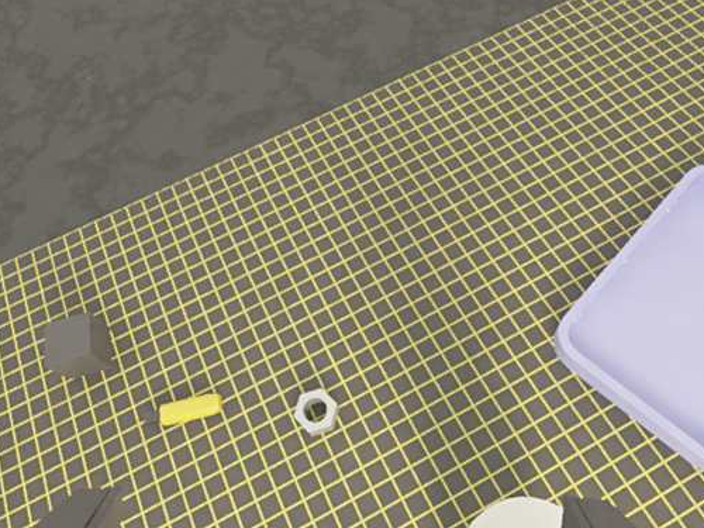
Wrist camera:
depth of the tray at [700, 321] (centimeters): 41.0
distant one of point [676, 189], point [383, 64]: point [383, 64]
depth reading for the plug at [185, 410] (centimeters): 41.5
line length point [172, 493] to the nut at [306, 404] (centimeters): 10.5
point [0, 28] vs the cube at [78, 345] nearer: cube at [78, 345]
nearest to cam (point [172, 493]|point [148, 310]): point [172, 493]
